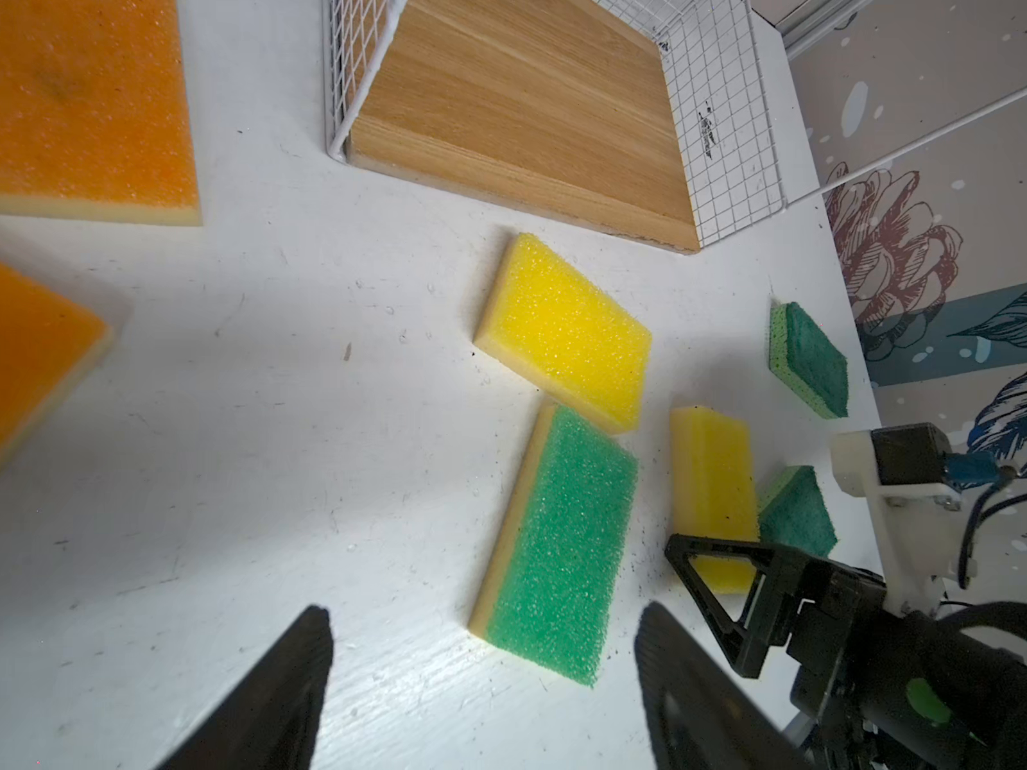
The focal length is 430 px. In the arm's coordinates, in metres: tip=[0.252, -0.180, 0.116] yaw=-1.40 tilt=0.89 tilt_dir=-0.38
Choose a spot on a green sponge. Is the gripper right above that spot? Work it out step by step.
Green sponge: at (545, 591)
Going straight down, the gripper lands at: (337, 565)
Error right in the picture ≈ 0.095 m
Error up in the picture ≈ -0.015 m
Picture right, in the arm's axes = (cos(yaw), sin(yaw)) = (cos(-1.40), sin(-1.40)) = (0.170, -0.985)
Picture up, in the arm's axes = (-sin(yaw), cos(yaw)) = (0.985, 0.170)
Move = error right × picture right + error up × picture up = 0.095 × (0.170, -0.985) + (-0.015) × (0.985, 0.170) = (0.001, -0.096) m
New position = tip + move = (0.252, -0.180) + (0.001, -0.096) = (0.253, -0.276) m
Distance to move = √(0.001² + (-0.096)²) = 0.096 m
Lined up (within 0.02 m)? 0.096 ≥ 0.02, so no
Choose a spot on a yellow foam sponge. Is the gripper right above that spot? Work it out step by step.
Yellow foam sponge: at (554, 330)
Going straight down, the gripper lands at: (337, 565)
Error right in the picture ≈ 0.107 m
Error up in the picture ≈ 0.113 m
Picture right, in the arm's axes = (cos(yaw), sin(yaw)) = (cos(-1.40), sin(-1.40)) = (0.170, -0.985)
Picture up, in the arm's axes = (-sin(yaw), cos(yaw)) = (0.985, 0.170)
Move = error right × picture right + error up × picture up = 0.107 × (0.170, -0.985) + 0.113 × (0.985, 0.170) = (0.129, -0.086) m
New position = tip + move = (0.252, -0.180) + (0.129, -0.086) = (0.381, -0.266) m
Distance to move = √(0.129² + (-0.086)²) = 0.155 m
Lined up (within 0.02 m)? 0.155 ≥ 0.02, so no
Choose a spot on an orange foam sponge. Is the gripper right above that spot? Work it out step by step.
Orange foam sponge: at (54, 108)
Going straight down, the gripper lands at: (337, 565)
Error right in the picture ≈ -0.108 m
Error up in the picture ≈ 0.142 m
Picture right, in the arm's axes = (cos(yaw), sin(yaw)) = (cos(-1.40), sin(-1.40)) = (0.170, -0.985)
Picture up, in the arm's axes = (-sin(yaw), cos(yaw)) = (0.985, 0.170)
Move = error right × picture right + error up × picture up = -0.108 × (0.170, -0.985) + 0.142 × (0.985, 0.170) = (0.122, 0.131) m
New position = tip + move = (0.252, -0.180) + (0.122, 0.131) = (0.374, -0.049) m
Distance to move = √(0.122² + 0.131²) = 0.179 m
Lined up (within 0.02 m)? 0.179 ≥ 0.02, so no
